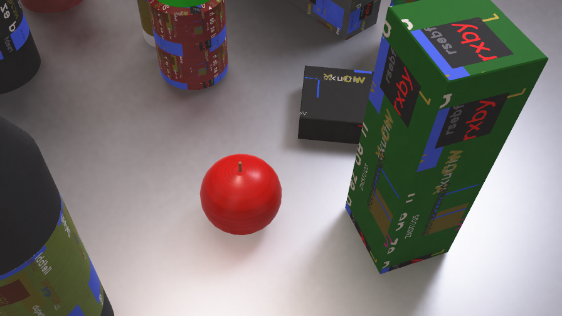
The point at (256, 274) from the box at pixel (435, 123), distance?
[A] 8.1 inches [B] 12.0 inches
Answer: [A] 8.1 inches
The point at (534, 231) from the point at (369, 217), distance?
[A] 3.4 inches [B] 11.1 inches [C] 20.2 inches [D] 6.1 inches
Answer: [D] 6.1 inches
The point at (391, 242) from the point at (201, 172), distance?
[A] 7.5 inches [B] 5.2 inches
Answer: [A] 7.5 inches
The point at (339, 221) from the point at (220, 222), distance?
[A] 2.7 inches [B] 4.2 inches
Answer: [B] 4.2 inches
